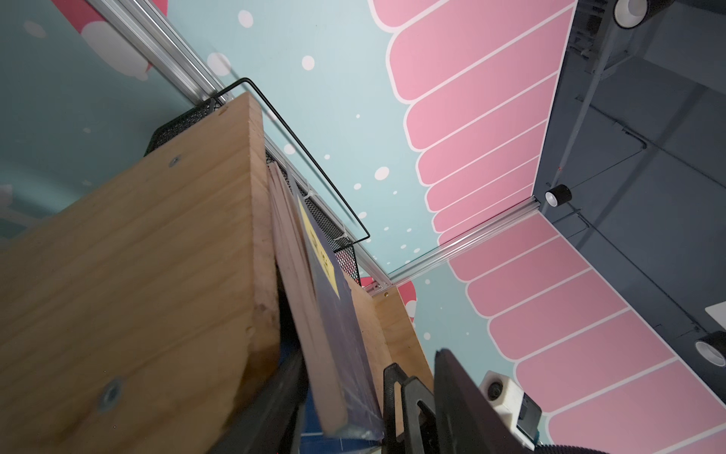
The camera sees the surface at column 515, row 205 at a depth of 78.3 centimeters.
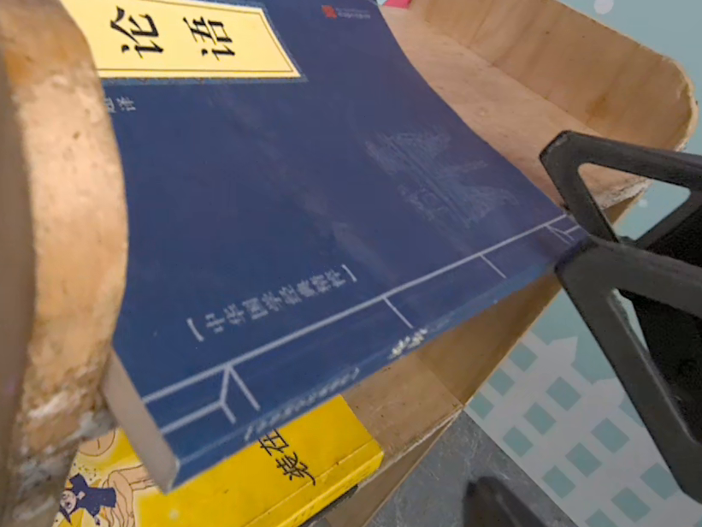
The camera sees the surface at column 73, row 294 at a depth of 7.6 centimeters.
